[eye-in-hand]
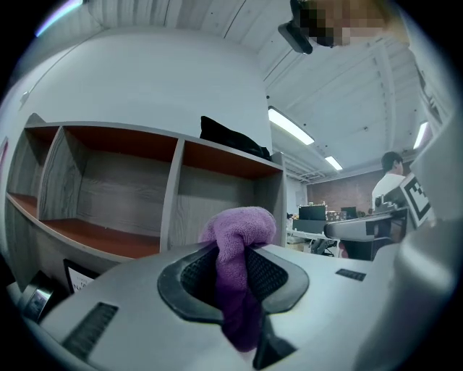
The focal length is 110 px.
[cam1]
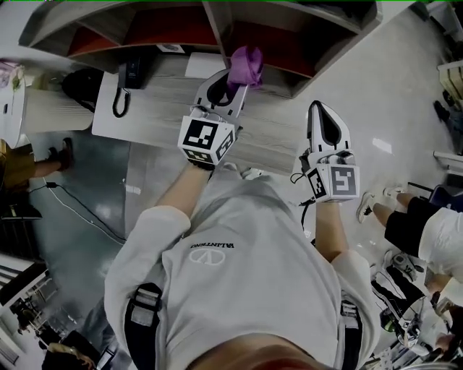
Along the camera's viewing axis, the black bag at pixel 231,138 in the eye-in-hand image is 281mm out.
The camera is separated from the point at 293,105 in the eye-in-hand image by 1500mm.
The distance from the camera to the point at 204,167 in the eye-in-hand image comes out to 304mm.
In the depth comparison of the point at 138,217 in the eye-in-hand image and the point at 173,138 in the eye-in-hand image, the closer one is the point at 173,138 in the eye-in-hand image.
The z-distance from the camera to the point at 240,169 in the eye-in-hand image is 294mm.
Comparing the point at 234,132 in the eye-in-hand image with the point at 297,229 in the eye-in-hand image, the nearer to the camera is the point at 234,132 in the eye-in-hand image.
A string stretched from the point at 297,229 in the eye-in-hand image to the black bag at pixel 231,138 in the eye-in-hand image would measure 2521mm.
